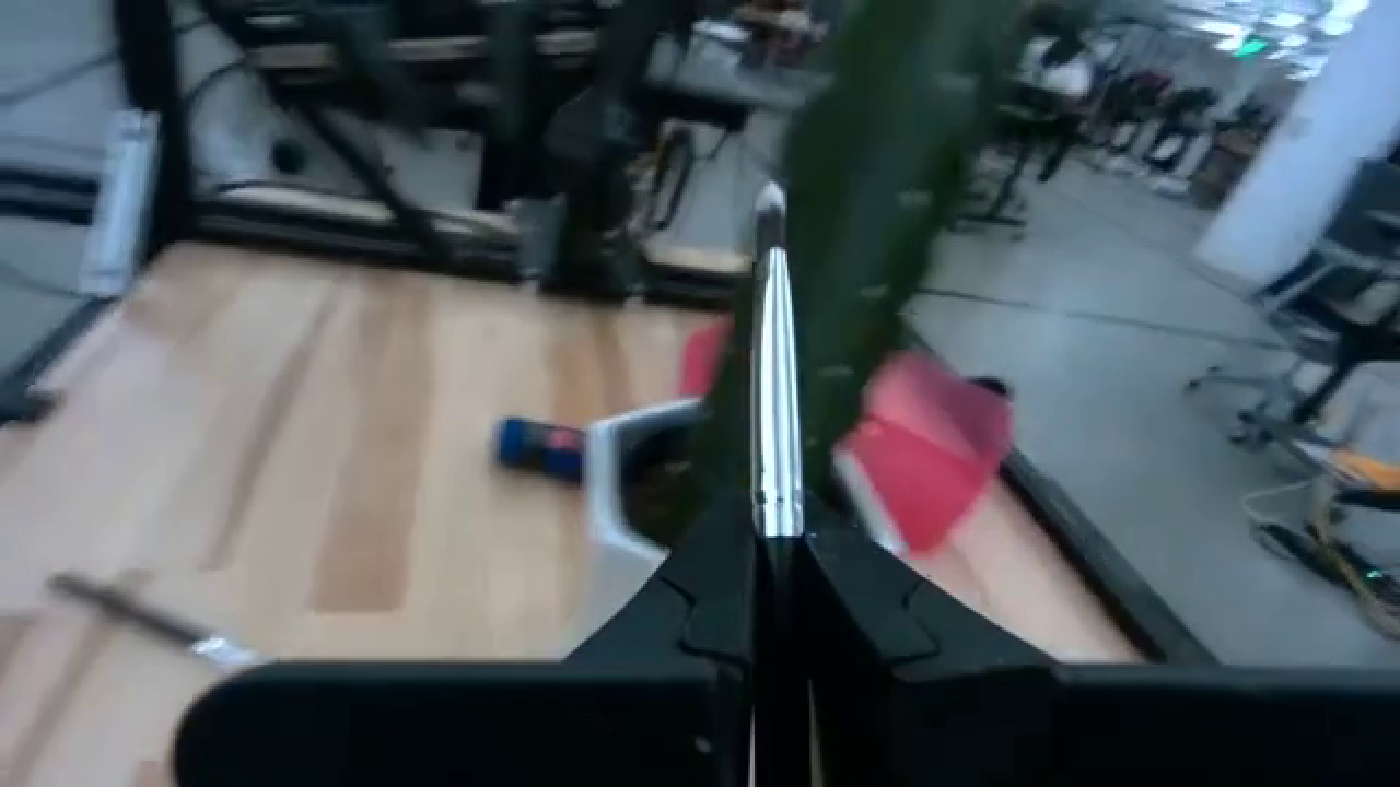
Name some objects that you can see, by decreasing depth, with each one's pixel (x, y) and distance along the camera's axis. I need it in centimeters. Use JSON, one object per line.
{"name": "black office chair", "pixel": [1033, 119], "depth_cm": 482.6}
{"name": "black office chair", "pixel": [1304, 307], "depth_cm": 304.1}
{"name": "red cloth", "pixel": [928, 442], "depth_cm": 67.2}
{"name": "blue marker", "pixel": [523, 444], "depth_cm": 48.4}
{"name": "black brush", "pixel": [114, 602], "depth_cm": 34.1}
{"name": "white pot", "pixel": [622, 558], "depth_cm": 27.3}
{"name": "green cactus", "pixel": [880, 160], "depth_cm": 22.1}

